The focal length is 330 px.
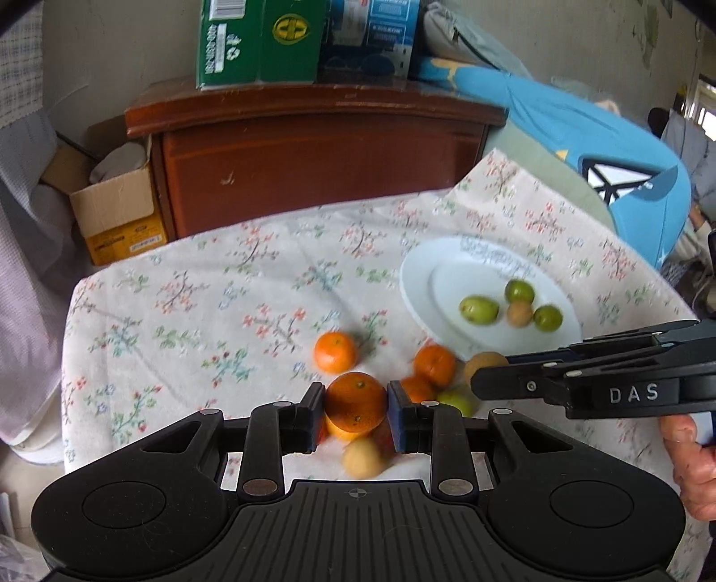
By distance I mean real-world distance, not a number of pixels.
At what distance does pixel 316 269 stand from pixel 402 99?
0.218 m

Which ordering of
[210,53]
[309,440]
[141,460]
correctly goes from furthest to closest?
[210,53], [309,440], [141,460]

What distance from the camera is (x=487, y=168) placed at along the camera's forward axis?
0.426 m

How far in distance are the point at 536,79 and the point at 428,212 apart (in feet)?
2.870

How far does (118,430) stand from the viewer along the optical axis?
0.599 ft

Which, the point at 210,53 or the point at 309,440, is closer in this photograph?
the point at 309,440

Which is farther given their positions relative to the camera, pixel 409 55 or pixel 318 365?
pixel 409 55

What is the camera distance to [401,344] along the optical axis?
0.278m

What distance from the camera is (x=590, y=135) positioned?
308 millimetres

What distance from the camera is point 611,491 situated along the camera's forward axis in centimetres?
4.8

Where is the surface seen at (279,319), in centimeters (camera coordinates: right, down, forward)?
(-6.8, 0.9, 28.0)

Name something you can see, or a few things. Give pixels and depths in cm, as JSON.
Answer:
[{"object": "brown wooden cabinet", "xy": [313, 151], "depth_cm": 33.9}, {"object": "orange mandarin", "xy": [356, 403], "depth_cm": 13.8}, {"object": "kiwi", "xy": [479, 365], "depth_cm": 18.6}, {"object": "cardboard box", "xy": [117, 206], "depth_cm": 35.2}]

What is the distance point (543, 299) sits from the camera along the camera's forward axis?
13.35 inches

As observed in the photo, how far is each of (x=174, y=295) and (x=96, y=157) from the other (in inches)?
20.00

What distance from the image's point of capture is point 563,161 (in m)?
0.358

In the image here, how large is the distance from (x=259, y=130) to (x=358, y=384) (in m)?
0.276

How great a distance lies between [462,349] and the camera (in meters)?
0.262

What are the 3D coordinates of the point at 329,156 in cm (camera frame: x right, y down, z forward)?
(-3.4, -17.5, 35.2)
